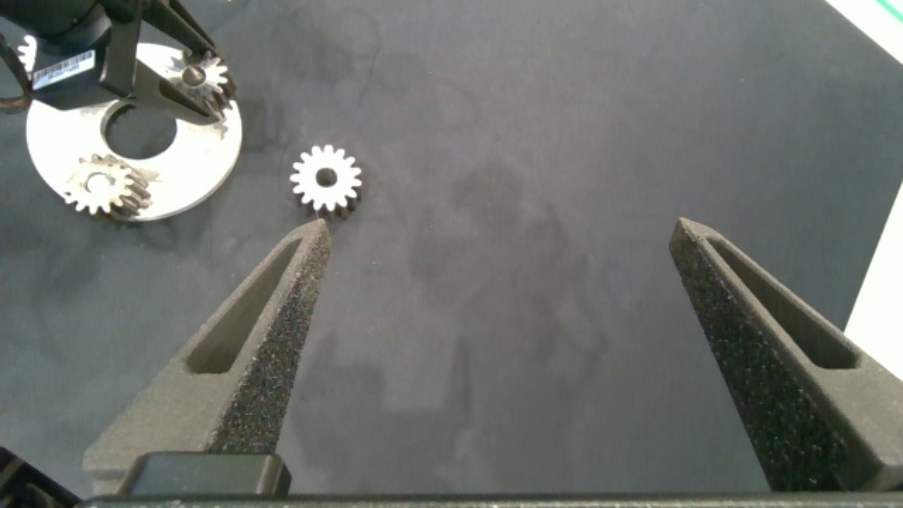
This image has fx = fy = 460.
In the camera's view, should the gripper head left or right to get from the white disc to the gear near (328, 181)?
1: left
2: right
2: right
Would a gripper moving from the gear to the white disc need to go leftward in the frame?
1: yes
2: no
1: yes
